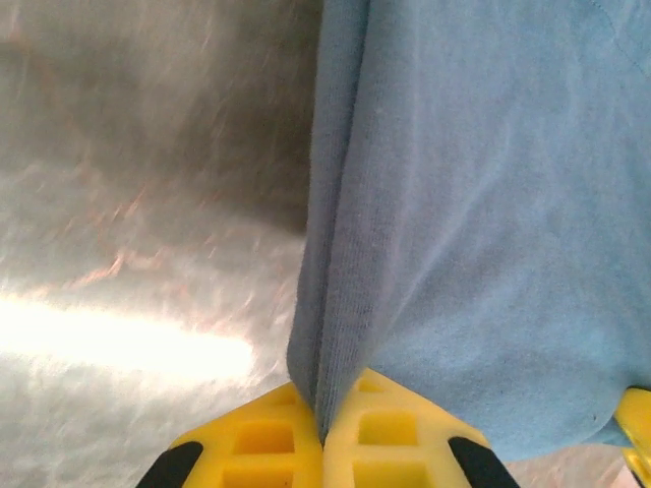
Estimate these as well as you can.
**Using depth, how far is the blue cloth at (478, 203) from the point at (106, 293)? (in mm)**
142 mm

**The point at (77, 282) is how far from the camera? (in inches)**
4.9 in

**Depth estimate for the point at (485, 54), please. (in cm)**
15.7 cm

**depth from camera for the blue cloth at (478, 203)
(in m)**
0.163 m

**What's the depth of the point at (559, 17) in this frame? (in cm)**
17.2 cm

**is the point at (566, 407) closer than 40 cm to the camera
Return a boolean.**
True

